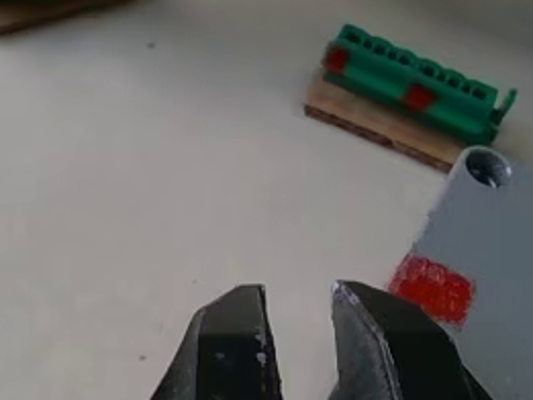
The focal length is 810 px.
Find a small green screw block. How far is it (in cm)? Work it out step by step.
Position in the image: (380, 72)
Opposite edges: (325, 51), (501, 121)
Span in the image = √((501 − 325)² + (121 − 51)²) = 189 px
Real span ≈ 4.9 cm
Distance from the camera = focal length × real span / span in the image = 810 × 4.9 / 189 = 21.0 cm
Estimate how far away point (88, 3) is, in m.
0.219
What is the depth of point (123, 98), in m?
0.205
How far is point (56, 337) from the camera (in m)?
0.164
